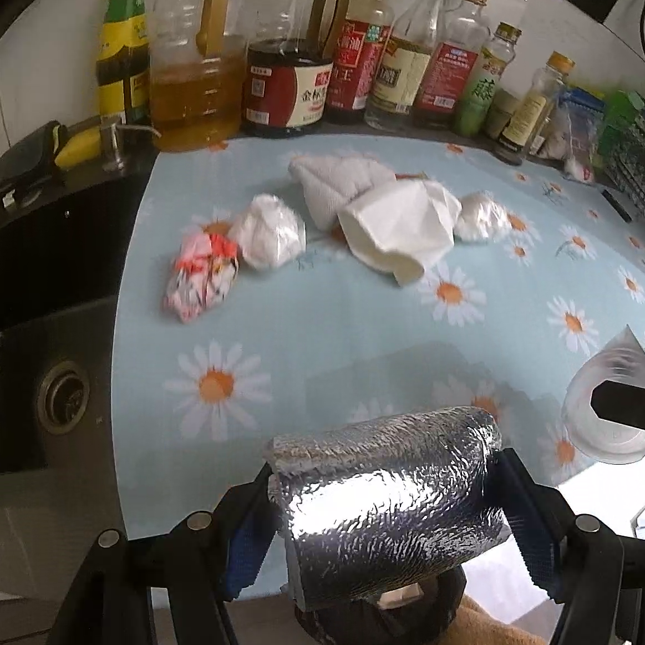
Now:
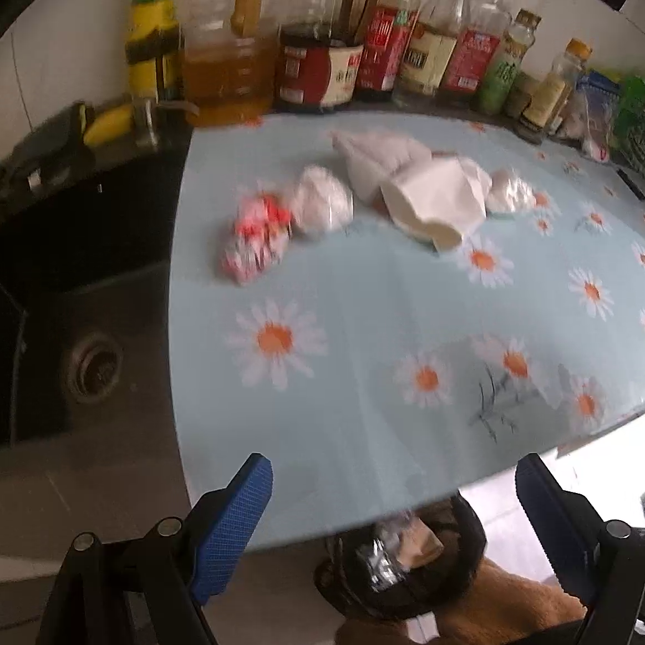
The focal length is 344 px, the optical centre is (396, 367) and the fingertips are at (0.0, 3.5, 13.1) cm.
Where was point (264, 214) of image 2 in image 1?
[207, 249]
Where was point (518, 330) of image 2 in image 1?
[488, 371]
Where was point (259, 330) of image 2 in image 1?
[201, 375]
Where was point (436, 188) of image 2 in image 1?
[397, 215]
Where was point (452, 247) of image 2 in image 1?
[415, 279]
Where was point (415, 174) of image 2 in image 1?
[373, 200]
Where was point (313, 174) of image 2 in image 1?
[262, 204]
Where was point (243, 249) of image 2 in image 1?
[184, 286]
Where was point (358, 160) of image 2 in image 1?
[314, 185]
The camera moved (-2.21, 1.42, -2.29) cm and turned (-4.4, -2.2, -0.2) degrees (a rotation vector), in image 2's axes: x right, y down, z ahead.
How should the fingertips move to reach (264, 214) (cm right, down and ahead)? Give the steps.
Match in image 1: (207, 249)
Lens distortion: too large to triangulate
Depth ≈ 20.5 cm
Right of the camera ≈ -9.0 cm
Down from the camera ≈ -10.4 cm
Offset = (right, down, depth) - fingertips = (-9.0, -10.4, 20.5) - (0.0, 3.5, 13.1) = (-9.0, -13.9, 7.4) cm
Would closing now pinch that exact spot? no
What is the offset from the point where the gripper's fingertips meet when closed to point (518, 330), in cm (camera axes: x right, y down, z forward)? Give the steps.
Match in image 1: (488, 371)
Lens distortion: too large to triangulate
Depth ≈ 26.5 cm
Right of the camera ≈ 9.9 cm
Down from the camera ≈ -2.9 cm
Offset = (right, down, depth) - fingertips = (9.9, -2.9, 26.5) - (0.0, 3.5, 13.1) = (9.9, -6.4, 13.4) cm
Would closing now pinch that exact spot? no
